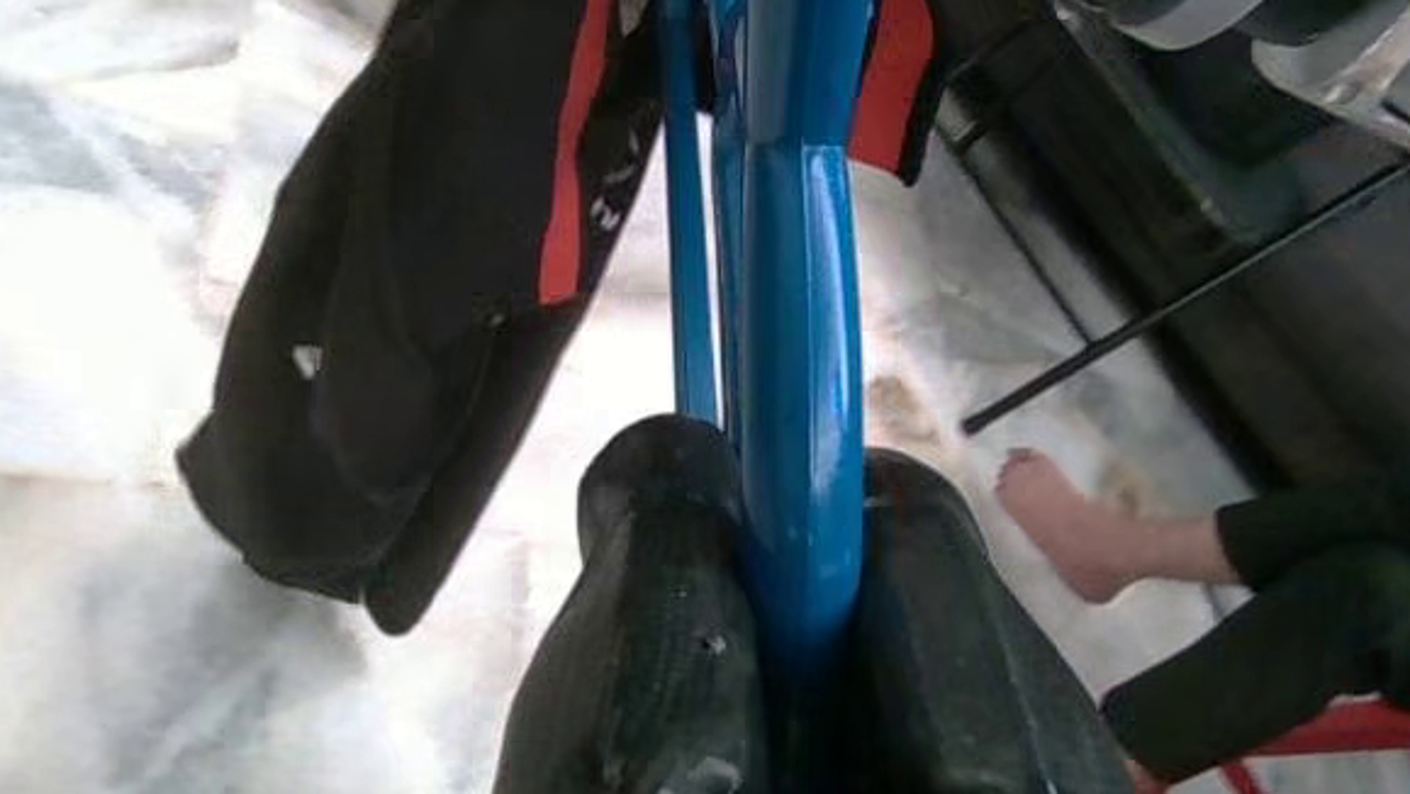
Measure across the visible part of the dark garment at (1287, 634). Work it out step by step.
Actual size ≈ 19.5 cm
Opposite edges: (1254, 502), (1309, 719)
Apparent size = √((1309 - 1254)² + (719 - 502)²) = 224 px
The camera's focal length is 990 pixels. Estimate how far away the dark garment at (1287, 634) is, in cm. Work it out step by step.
Distance = focal length · actual size / apparent size = 990 · 19.5 / 224 = 86.2 cm
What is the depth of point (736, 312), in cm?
7.2
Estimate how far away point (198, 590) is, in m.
0.74
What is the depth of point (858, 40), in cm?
6.5
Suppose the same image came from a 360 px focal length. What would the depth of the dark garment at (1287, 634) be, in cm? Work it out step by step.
Distance = focal length · actual size / apparent size = 360 · 19.5 / 224 = 31.3 cm
